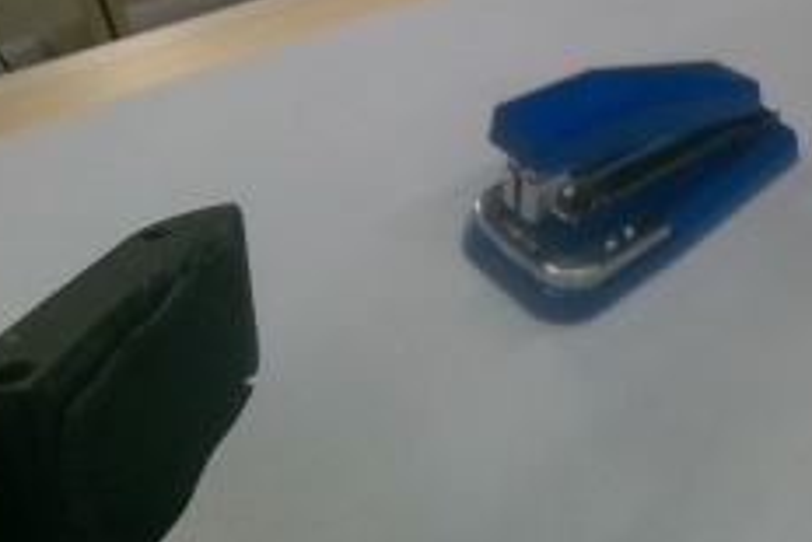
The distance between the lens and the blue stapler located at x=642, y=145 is 25.1 centimetres.
